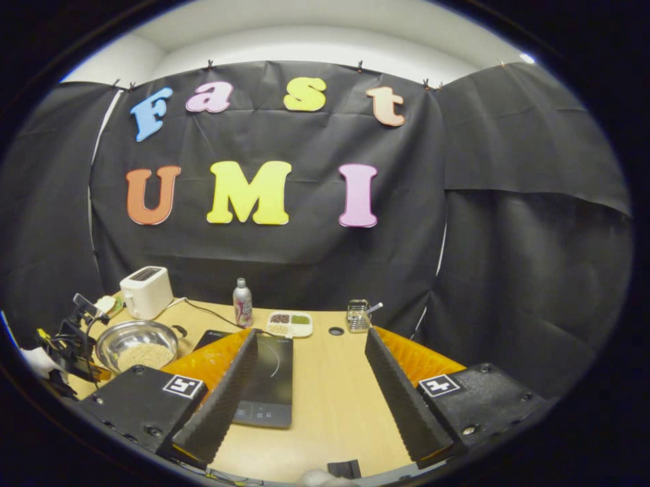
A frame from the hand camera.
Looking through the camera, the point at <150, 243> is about 0.804 m away.
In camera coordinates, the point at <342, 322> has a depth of 0.758 m.
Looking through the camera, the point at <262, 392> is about 0.354 m away.
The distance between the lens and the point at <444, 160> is 0.931 m.
